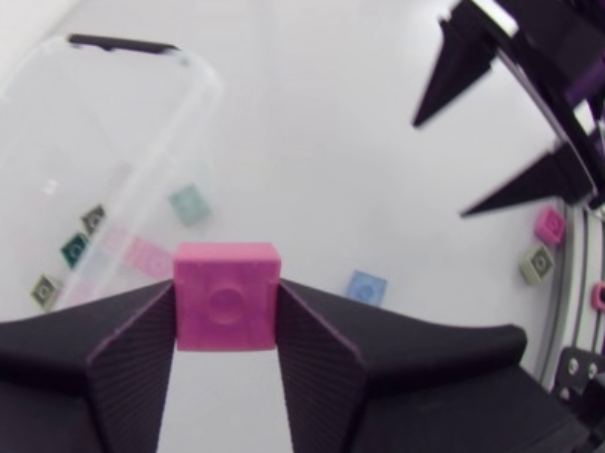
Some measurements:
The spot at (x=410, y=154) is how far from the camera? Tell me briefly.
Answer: It's roughly 36.8 centimetres from the lens.
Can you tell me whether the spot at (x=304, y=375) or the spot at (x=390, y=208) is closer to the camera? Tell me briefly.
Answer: That's the spot at (x=304, y=375).
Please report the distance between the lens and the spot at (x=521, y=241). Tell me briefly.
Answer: 33.7 centimetres or so.
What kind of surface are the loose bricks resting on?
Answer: A plain, pale grey or white surface
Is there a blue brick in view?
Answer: Yes, there is.
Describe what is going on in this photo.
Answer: Two dark gripper fingers hold a pink block close to the camera, above a pale surface with small coloured bricks on it. A clear plastic container is at the upper left, with a few bricks near it or seen through it. Another dark gripper with pointed fingers reaches in from the upper right.
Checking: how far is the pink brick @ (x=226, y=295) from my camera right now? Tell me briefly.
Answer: Approximately 9.8 centimetres.
